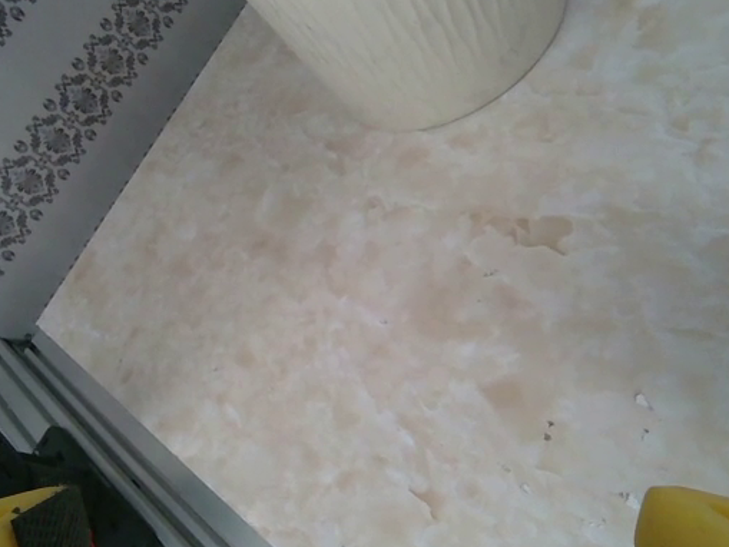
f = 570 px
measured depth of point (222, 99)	0.667 meters
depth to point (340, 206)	0.492 meters
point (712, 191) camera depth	0.342 meters
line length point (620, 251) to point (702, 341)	0.073 meters
